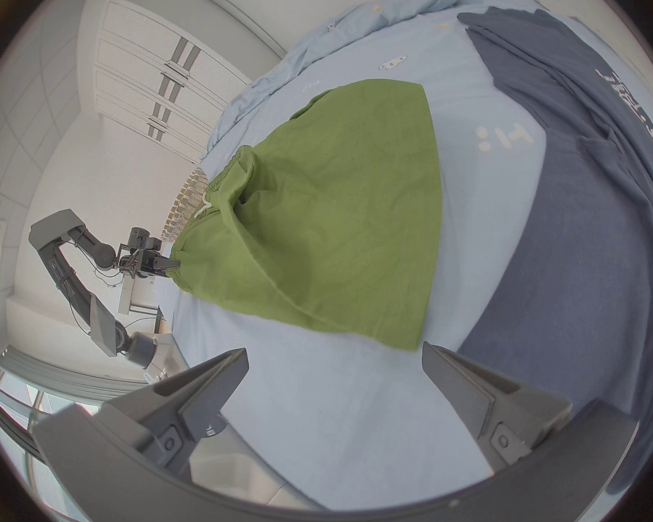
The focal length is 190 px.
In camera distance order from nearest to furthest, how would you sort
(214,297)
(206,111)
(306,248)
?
(306,248) → (214,297) → (206,111)

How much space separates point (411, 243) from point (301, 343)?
4.88 inches

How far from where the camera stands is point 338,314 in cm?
13.4

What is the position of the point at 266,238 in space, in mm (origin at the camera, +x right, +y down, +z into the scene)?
(-67, -25, 206)

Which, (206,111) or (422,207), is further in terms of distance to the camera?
(206,111)

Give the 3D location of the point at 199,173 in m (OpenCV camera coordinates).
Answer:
(-0.388, -0.265, 0.474)

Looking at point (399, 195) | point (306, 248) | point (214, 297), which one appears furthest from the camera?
point (214, 297)

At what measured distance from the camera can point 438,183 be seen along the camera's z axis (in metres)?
0.106

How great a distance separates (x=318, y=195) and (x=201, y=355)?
32.1cm

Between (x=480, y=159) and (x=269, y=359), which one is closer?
(x=480, y=159)

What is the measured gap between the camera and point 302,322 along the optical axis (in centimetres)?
15.4

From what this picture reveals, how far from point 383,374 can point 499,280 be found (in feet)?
0.312

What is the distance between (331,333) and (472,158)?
18.0cm

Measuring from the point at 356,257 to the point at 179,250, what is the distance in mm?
409

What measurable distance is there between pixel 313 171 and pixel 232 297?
18.0 centimetres

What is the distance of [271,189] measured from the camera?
229mm

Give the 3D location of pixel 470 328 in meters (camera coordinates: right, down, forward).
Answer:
(0.085, 0.040, 0.091)

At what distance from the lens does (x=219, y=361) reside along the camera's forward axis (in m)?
0.069

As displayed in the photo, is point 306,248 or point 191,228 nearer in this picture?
point 306,248

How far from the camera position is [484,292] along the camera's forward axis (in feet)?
0.299

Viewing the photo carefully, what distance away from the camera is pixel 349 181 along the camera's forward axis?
0.513 feet

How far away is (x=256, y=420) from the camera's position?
0.545 ft

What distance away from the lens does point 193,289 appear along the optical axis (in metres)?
0.295
